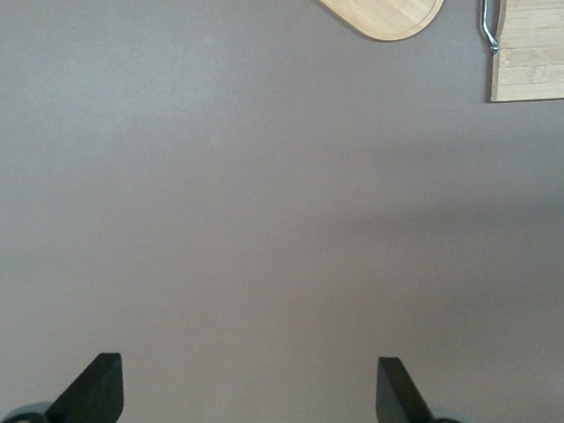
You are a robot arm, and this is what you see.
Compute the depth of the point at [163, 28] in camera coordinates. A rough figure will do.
561 millimetres
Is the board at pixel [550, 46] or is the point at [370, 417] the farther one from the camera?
the point at [370, 417]
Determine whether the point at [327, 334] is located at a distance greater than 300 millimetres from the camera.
yes
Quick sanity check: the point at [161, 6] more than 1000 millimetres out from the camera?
no
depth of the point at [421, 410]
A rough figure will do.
115 millimetres
